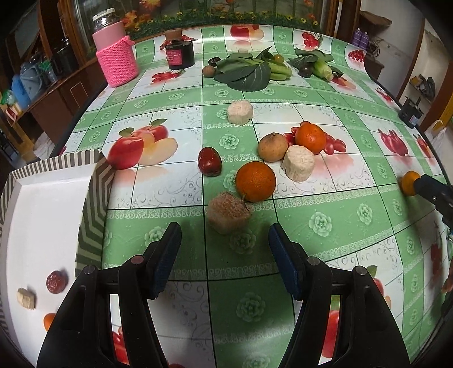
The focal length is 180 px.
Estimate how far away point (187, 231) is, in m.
0.132
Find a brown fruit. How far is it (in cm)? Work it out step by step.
Pixel: (209, 162)
Edges: (197, 161), (221, 161)
Span in the image = 221 - 197 = 24 px
Actual span ≈ 2.0 cm
Distance = focal length × actual span / span in the image = 180 × 2.0 / 24 = 15.0 cm
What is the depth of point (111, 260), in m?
0.116
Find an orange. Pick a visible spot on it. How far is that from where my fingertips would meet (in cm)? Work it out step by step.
Where the fingertips would meet: at (224, 230), depth ≈ 13.1 cm
Orange: at (255, 179), depth ≈ 12.1 cm
Ahead = object depth - fingertip depth = 12.1 - 13.1 = -1.0 cm
Right of the fingertips ≈ 2.2 cm
Down from the fingertips ≈ -3.9 cm
Total distance = √(ahead² + right² + down²) = √((-1.0)² + 2.2² + (-3.9)²) = 4.6 cm
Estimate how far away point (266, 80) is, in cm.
23.2
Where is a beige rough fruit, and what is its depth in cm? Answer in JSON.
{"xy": [272, 146], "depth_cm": 14.6}
